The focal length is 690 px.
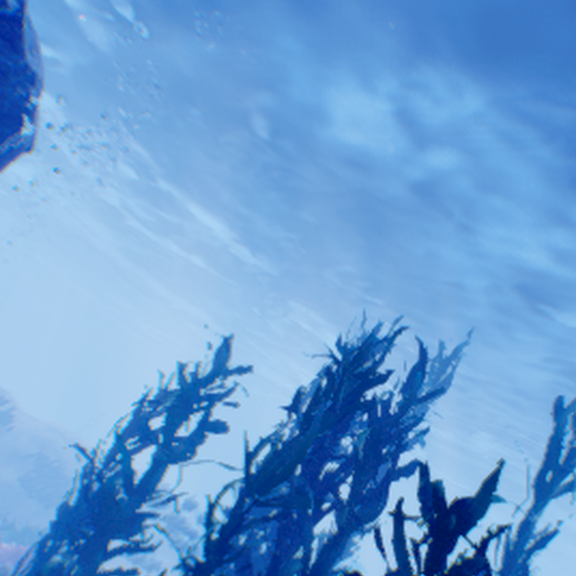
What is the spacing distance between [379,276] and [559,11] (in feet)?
42.2

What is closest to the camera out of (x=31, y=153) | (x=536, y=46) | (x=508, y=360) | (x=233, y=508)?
(x=233, y=508)

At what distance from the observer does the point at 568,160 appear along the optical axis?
488 inches

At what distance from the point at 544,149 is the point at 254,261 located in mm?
17705

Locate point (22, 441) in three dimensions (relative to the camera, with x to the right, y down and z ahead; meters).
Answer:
(-9.45, 5.80, 26.06)

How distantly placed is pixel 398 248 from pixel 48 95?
14.2m

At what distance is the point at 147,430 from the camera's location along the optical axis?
856 cm

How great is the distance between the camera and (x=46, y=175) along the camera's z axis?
37637 millimetres

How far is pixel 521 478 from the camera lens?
34.5 m

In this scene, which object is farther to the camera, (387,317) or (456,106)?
(387,317)

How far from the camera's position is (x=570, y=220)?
45.1 ft

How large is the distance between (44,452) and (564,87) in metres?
23.1

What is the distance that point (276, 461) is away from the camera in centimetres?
561

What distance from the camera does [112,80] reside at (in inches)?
875

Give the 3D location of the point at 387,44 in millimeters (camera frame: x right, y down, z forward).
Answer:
(1901, -4193, 13086)

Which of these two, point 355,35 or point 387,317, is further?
point 387,317

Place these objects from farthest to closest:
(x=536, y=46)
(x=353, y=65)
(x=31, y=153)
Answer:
(x=31, y=153) → (x=353, y=65) → (x=536, y=46)

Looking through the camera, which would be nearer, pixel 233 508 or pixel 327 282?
pixel 233 508

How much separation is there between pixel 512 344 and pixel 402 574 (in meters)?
18.0

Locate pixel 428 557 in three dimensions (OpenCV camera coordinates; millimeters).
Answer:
(875, 1671, 3963)

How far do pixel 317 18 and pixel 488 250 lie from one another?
6555mm

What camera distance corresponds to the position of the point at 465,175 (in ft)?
48.7

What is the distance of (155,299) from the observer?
51707mm
